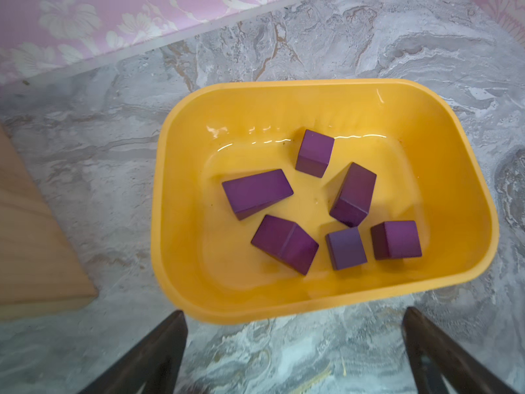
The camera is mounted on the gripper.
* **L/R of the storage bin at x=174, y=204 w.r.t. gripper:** left
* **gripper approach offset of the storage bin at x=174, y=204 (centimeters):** 7.7
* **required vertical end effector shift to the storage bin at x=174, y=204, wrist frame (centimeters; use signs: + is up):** 1.0
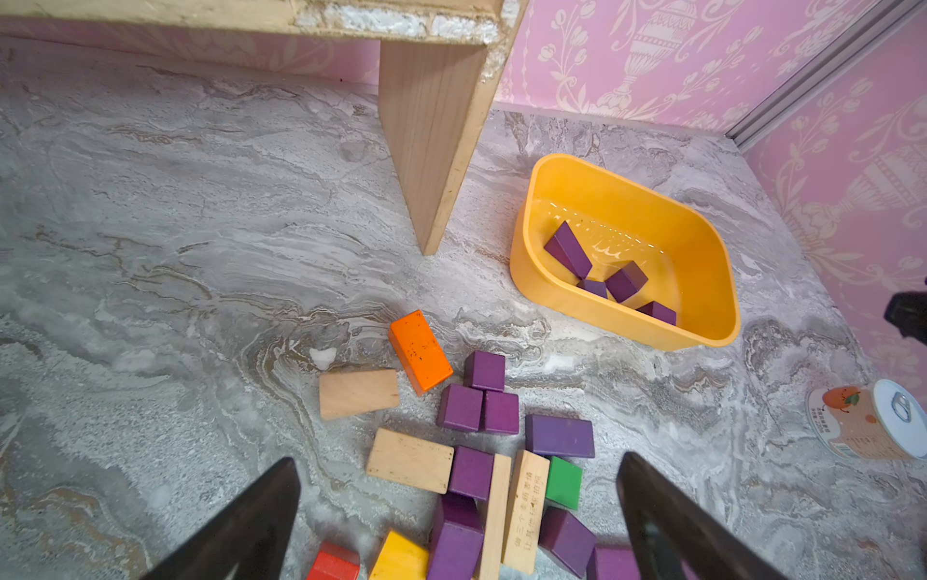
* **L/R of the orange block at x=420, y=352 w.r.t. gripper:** left
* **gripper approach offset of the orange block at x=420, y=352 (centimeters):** 15.5
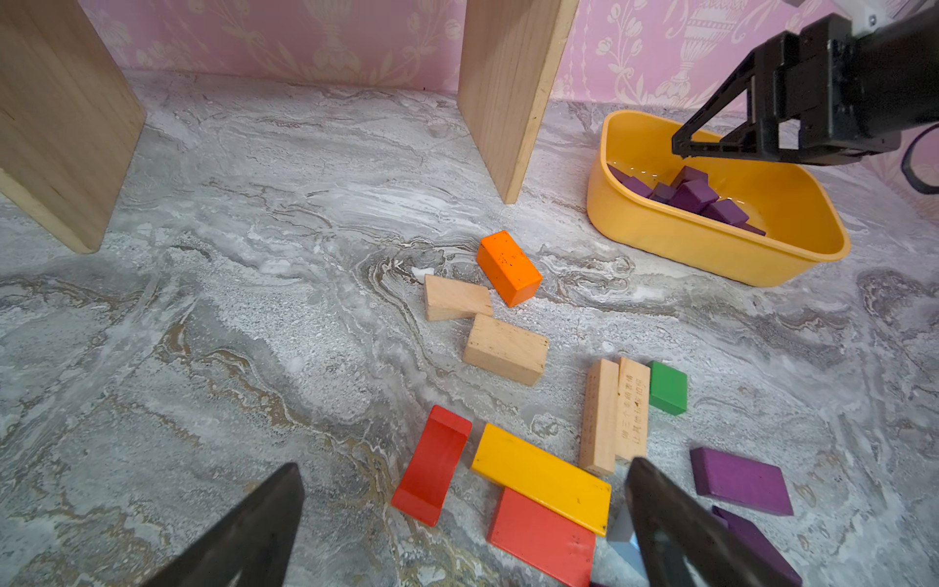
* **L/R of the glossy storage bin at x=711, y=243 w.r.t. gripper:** right
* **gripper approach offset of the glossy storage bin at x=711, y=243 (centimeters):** 24.0
